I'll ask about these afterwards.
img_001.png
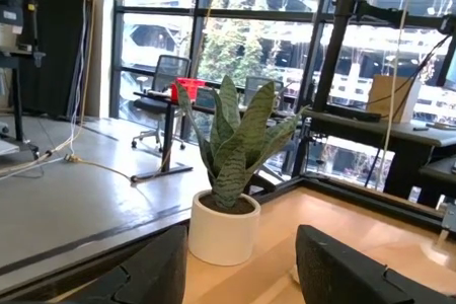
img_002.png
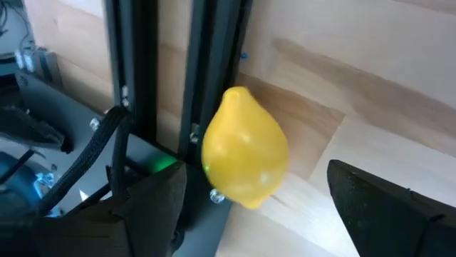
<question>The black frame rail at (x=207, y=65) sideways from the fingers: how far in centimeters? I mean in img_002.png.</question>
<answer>Left 2.2 cm.</answer>
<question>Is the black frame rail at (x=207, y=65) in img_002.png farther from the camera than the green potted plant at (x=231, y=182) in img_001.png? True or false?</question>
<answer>False.</answer>
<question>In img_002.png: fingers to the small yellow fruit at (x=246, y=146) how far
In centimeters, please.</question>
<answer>1.2 cm.</answer>
